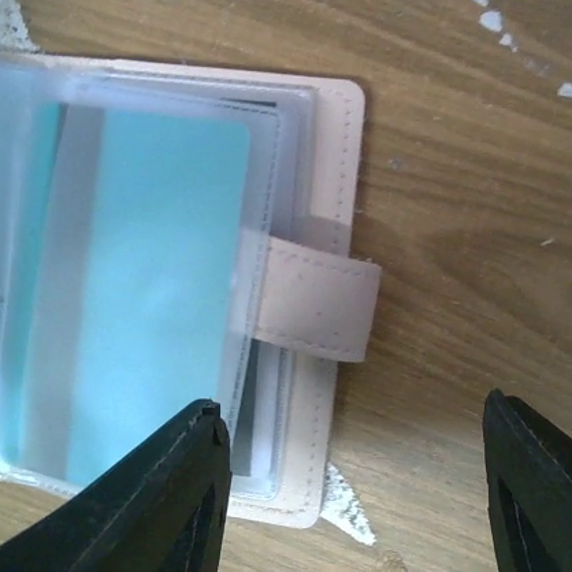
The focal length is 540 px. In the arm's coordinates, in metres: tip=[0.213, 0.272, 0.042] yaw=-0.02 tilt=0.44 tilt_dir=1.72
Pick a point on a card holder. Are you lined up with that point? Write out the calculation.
Card holder: at (82, 319)
Where the gripper would land: (366, 380)
Offset right in the picture ≈ -0.064 m
Offset up in the picture ≈ 0.016 m
Picture right, in the arm's axes = (cos(yaw), sin(yaw)) = (cos(-0.02), sin(-0.02)) = (1.000, -0.020)
Picture up, in the arm's axes = (-sin(yaw), cos(yaw)) = (0.020, 1.000)
Move = offset right × picture right + offset up × picture up = -0.064 × (1.000, -0.020) + 0.016 × (0.020, 1.000) = (-0.064, 0.017) m
Target = tip + move = (0.213, 0.272) + (-0.064, 0.017) = (0.149, 0.289) m
Distance to move = √((-0.064)² + 0.017²) = 0.066 m
Lined up (within 0.02 m)? 0.066 ≥ 0.02, so no
